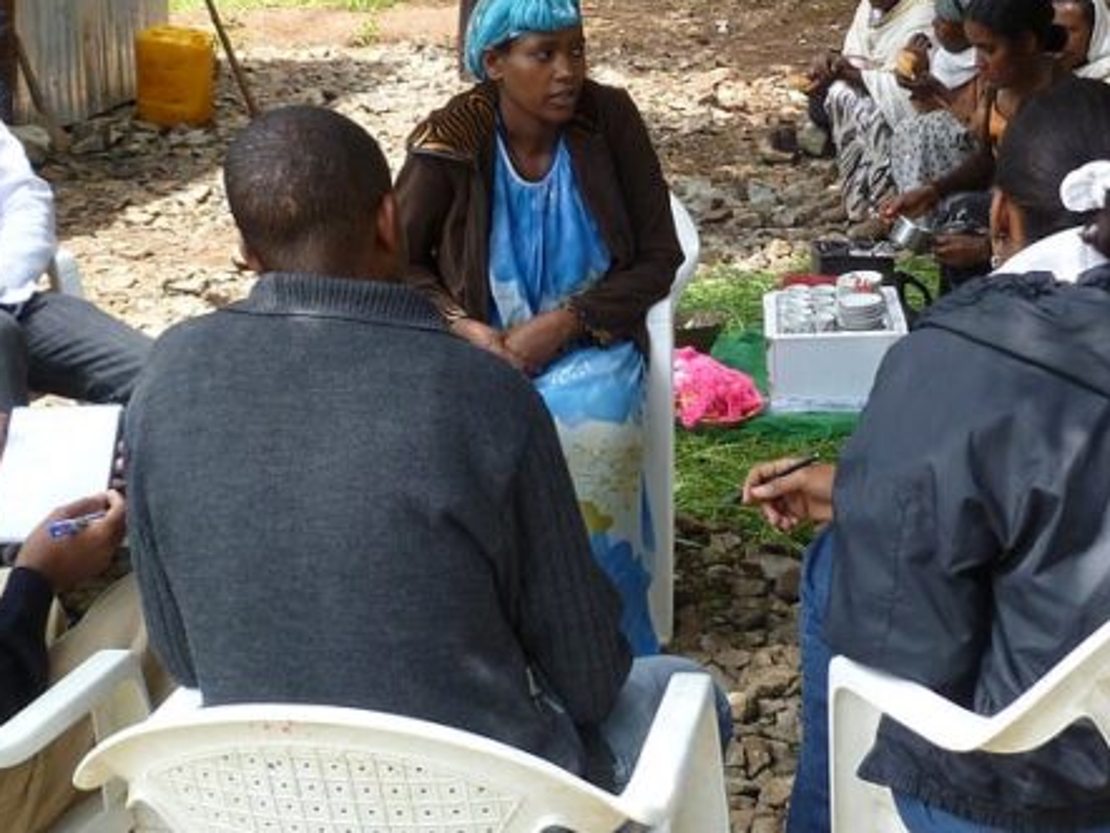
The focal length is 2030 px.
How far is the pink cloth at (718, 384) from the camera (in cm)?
578.1
